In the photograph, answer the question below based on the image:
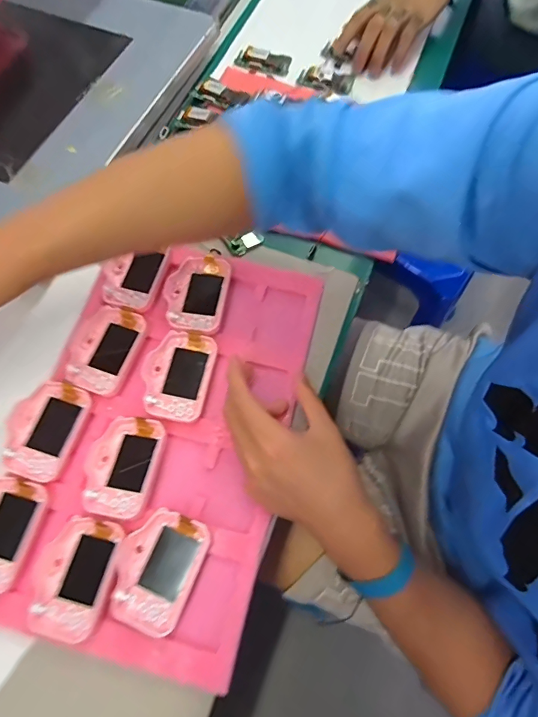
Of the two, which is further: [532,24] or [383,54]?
[532,24]

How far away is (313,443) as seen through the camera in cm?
34.0

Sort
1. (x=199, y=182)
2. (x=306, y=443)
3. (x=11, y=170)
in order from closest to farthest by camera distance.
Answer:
(x=199, y=182) → (x=306, y=443) → (x=11, y=170)

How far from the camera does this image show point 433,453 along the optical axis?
20.35 inches

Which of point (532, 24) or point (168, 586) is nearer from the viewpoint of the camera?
point (168, 586)

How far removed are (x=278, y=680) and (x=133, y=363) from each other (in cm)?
138.7

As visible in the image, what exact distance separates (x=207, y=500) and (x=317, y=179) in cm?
27.2

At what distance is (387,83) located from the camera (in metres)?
0.58

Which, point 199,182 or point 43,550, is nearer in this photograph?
point 199,182

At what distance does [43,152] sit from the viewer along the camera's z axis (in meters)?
0.46

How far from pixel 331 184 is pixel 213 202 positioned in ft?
0.28

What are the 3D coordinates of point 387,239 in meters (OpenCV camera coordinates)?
(0.083, -0.083, 0.306)

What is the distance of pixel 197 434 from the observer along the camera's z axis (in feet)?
1.30

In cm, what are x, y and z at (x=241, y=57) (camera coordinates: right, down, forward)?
(-3.7, -40.1, 58.2)

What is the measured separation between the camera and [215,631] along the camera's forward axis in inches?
13.37

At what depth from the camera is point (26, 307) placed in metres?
0.47

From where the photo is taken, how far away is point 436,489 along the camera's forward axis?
498 mm

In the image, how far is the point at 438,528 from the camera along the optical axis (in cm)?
48.4

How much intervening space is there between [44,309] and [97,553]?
0.884ft

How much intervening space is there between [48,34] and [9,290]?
44.8cm

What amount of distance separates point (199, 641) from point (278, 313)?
289 millimetres

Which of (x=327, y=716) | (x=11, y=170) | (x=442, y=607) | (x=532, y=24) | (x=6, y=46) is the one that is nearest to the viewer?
(x=442, y=607)

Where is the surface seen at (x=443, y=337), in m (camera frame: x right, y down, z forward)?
(0.245, -0.030, 0.617)
